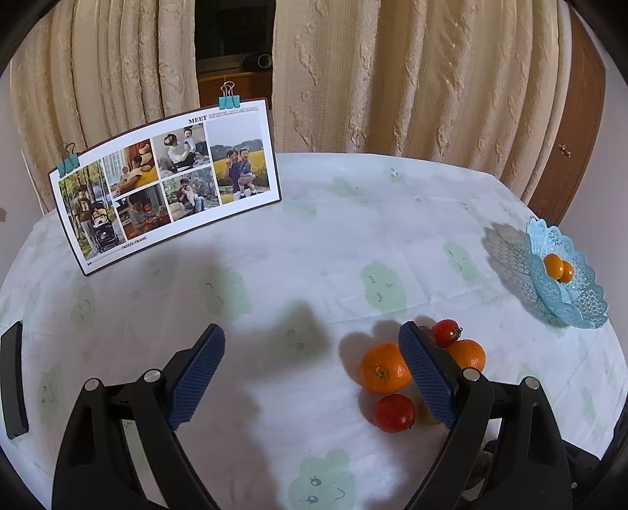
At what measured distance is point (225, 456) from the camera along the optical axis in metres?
0.116

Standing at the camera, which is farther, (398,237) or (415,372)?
(398,237)

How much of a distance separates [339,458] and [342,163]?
0.404m

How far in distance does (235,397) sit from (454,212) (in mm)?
391

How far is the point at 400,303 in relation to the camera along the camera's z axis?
0.218 m

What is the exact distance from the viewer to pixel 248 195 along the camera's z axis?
0.976ft

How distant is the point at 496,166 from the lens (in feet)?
2.274

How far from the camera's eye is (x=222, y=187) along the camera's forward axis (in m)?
0.275

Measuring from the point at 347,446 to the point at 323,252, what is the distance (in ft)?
0.624

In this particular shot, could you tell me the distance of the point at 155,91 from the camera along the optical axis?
35.0cm

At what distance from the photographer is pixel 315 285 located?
229 millimetres

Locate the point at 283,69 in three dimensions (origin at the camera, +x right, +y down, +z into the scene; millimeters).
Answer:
(-65, -434, 426)

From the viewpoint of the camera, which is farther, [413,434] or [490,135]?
[490,135]

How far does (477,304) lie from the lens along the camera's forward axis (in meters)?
0.217

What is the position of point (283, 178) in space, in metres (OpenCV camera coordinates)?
(-0.043, -0.126, 0.364)

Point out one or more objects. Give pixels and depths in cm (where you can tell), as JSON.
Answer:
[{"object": "blue lace basket", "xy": [565, 288]}, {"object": "photo board", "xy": [165, 184], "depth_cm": 23.4}, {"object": "wooden door", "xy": [569, 130]}]

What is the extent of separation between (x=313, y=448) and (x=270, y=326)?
0.106m

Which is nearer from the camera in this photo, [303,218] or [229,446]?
[229,446]
